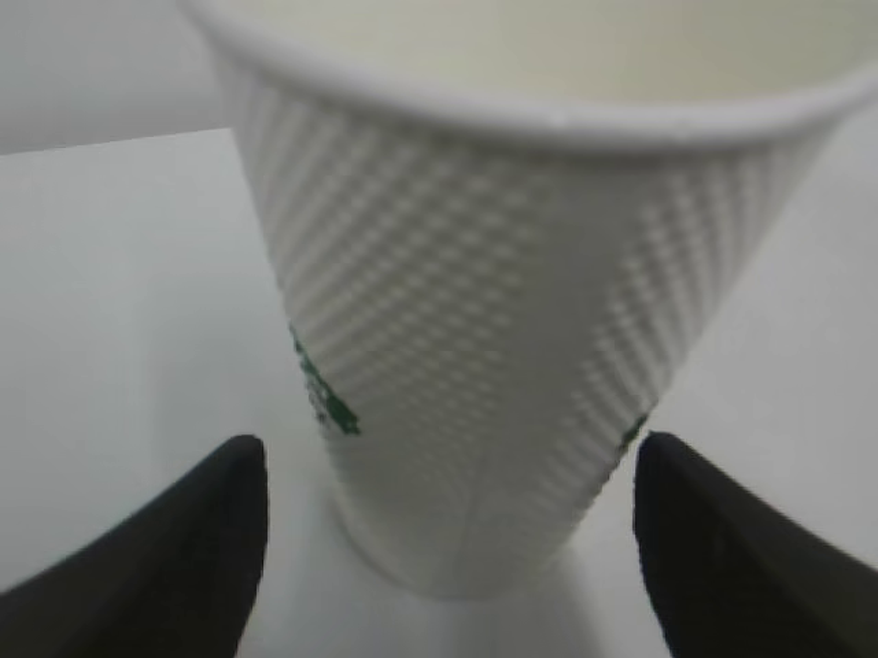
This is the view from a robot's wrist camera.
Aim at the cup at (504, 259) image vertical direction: up
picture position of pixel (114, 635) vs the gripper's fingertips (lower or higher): lower
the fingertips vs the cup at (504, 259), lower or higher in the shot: lower
